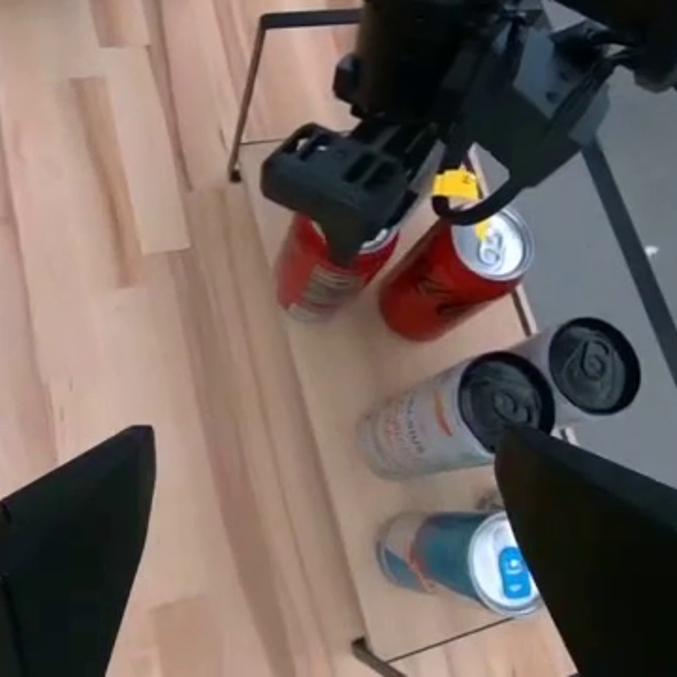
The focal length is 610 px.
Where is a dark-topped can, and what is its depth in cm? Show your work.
Location: (597, 363)
Endpoints: (560, 327), (604, 414)
Apparent span = sqrt((604 - 560)**2 + (414 - 327)**2) = 97 px
Real span ~ 5.2 cm
Distance from the camera = focal length * real span / apparent span = 610 * 5.2 / 97 = 32.7 cm
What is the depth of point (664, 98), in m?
1.85
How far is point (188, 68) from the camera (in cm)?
56.5
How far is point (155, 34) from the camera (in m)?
0.57
